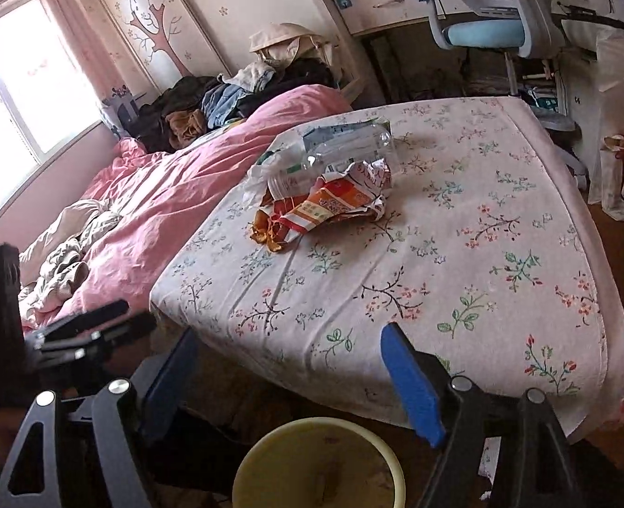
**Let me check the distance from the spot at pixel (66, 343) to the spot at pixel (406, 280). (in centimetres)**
about 25.4 centimeters

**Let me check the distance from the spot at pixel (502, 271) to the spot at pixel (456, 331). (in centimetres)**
about 6.1 centimeters

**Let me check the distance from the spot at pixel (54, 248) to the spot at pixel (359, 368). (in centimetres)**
about 99.6 centimeters

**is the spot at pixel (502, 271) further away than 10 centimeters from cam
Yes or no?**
yes

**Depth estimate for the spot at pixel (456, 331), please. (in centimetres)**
about 16.0 centimeters

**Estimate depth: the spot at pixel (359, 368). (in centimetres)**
about 18.0 centimeters

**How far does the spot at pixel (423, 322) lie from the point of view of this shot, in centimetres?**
about 17.7 centimeters

